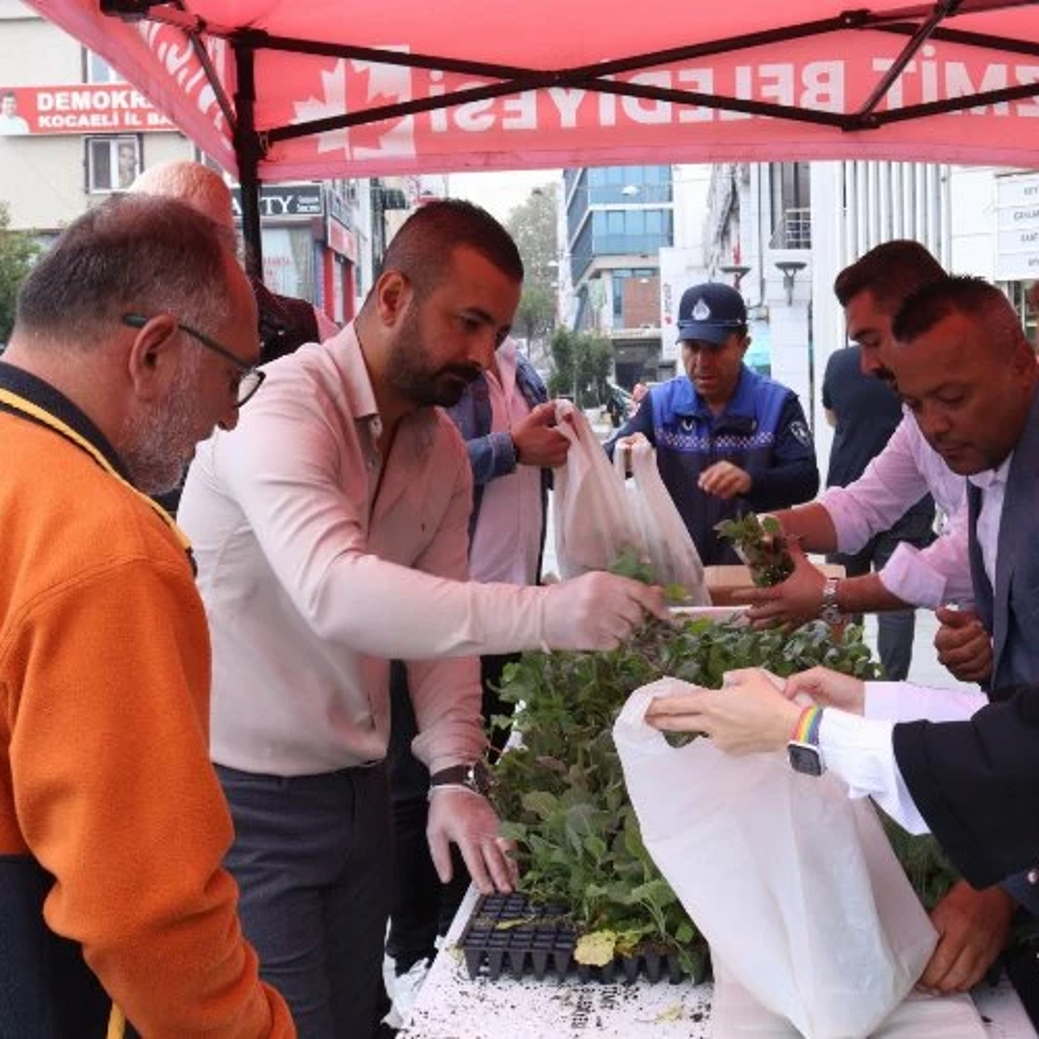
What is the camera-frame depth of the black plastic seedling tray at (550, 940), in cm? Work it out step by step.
Opposite edges: (455, 945), (707, 955)
True size across the line of sight ≈ 36.5 cm
Size in the image = √((707 − 455)² + (955 − 945)²) = 252 px
Focal length ≈ 1540 px
Depth = focal length × true size / size in the image = 1540 × 36.5 / 252 = 223.1 cm
